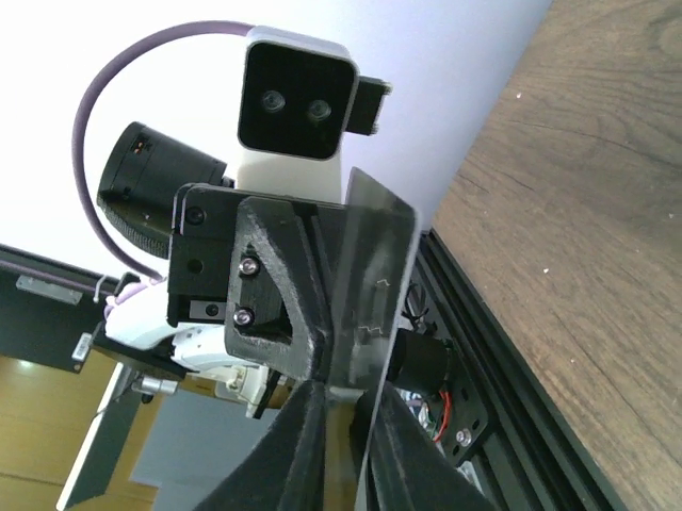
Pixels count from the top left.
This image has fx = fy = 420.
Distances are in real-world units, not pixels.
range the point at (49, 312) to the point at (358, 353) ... 91 centimetres
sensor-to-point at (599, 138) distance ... 36 centimetres
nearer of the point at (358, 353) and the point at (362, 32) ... The point at (358, 353)
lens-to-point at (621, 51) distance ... 37 centimetres
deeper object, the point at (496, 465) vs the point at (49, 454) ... The point at (49, 454)
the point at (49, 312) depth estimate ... 80 centimetres
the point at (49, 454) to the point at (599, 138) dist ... 329 centimetres
